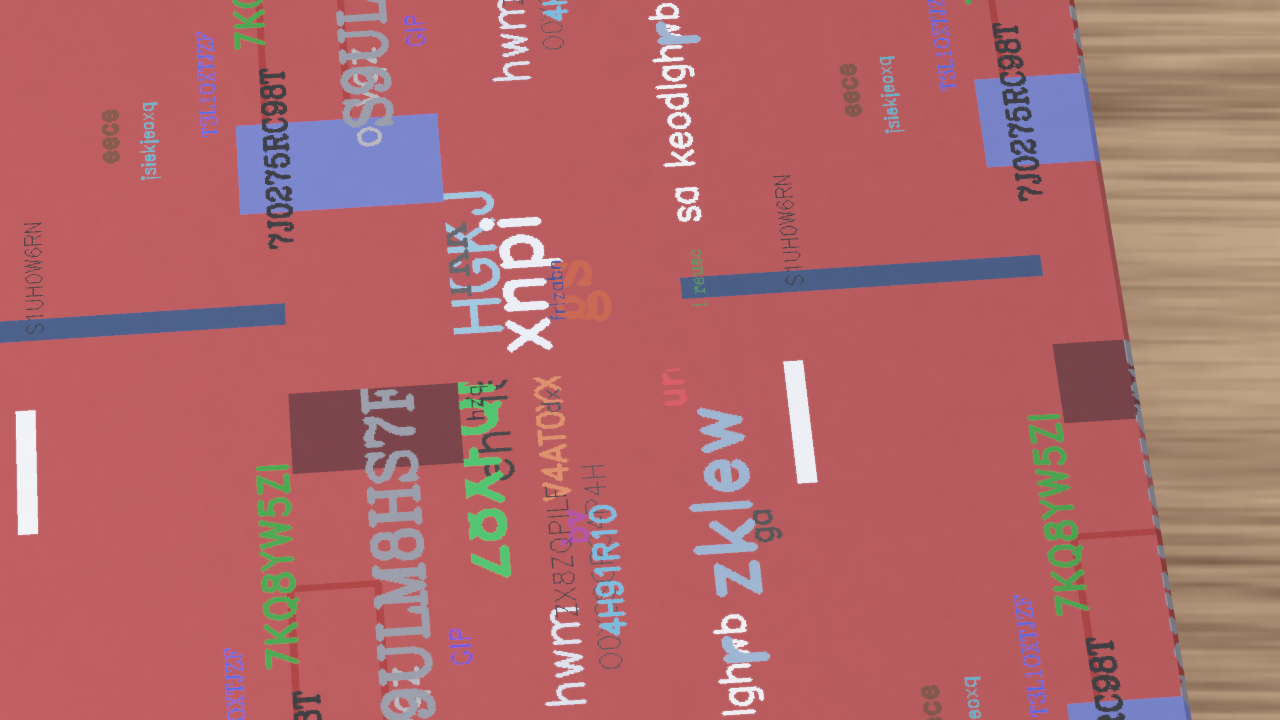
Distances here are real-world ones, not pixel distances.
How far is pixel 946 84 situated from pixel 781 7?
0.026 m

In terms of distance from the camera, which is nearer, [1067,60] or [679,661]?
[679,661]

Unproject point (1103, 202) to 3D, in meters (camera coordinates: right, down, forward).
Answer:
(0.063, -0.021, 0.753)

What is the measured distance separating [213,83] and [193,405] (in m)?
0.054

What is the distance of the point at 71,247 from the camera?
74.8 centimetres

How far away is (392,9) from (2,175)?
0.195ft

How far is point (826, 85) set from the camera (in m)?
0.765

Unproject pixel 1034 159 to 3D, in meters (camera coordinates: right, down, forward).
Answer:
(0.054, -0.027, 0.757)

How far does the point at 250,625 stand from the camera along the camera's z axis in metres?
0.713

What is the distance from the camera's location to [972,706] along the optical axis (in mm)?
706

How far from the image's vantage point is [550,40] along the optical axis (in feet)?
2.524

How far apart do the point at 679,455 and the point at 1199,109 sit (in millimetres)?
141

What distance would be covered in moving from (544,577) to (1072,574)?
68 mm

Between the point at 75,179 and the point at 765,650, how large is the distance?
0.391 feet

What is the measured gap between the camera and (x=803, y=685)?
0.708m

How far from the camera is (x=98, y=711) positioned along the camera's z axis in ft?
2.315

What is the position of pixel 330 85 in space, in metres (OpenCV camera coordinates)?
(-0.042, -0.038, 0.765)

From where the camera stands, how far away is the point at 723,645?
2.335ft

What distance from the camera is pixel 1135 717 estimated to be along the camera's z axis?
2.315ft
